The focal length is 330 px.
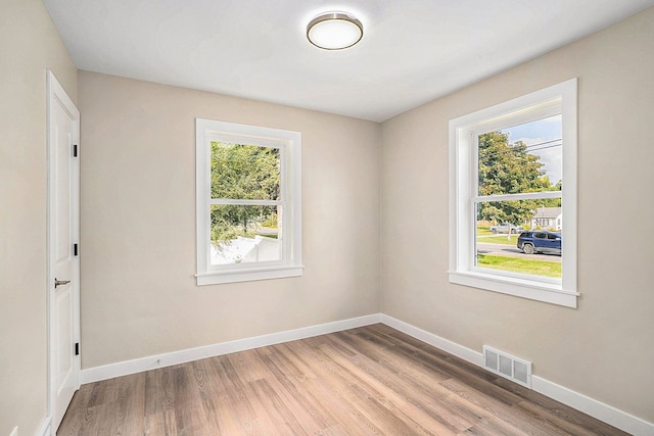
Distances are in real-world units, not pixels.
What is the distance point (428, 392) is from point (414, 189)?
6.81ft

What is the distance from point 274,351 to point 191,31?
114 inches

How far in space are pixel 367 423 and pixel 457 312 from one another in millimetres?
1509

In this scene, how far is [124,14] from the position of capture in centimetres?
205

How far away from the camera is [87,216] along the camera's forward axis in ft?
9.07

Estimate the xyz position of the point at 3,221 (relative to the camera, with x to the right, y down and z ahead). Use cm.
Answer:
(-140, 1, 144)

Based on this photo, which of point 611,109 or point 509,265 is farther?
point 509,265

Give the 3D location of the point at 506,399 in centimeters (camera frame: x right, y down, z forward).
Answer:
(133, 135, 248)

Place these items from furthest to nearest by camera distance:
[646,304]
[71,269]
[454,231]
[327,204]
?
[327,204] → [454,231] → [71,269] → [646,304]

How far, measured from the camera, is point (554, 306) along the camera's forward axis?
8.16 ft

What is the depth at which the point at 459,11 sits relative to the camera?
6.64 ft

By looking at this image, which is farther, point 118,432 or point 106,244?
point 106,244

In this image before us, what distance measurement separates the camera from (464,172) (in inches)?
130

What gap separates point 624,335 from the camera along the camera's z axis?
212cm

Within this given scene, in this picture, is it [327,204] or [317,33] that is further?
[327,204]

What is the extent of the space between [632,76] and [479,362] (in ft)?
8.04

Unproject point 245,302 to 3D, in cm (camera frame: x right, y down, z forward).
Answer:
(-84, 88, 347)

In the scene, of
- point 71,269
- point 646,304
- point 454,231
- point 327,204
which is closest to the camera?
point 646,304

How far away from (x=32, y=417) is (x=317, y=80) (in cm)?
299

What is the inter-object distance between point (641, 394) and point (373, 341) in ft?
7.14

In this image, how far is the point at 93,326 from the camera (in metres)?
2.79

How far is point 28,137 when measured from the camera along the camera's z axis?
5.62ft

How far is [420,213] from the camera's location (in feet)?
12.2
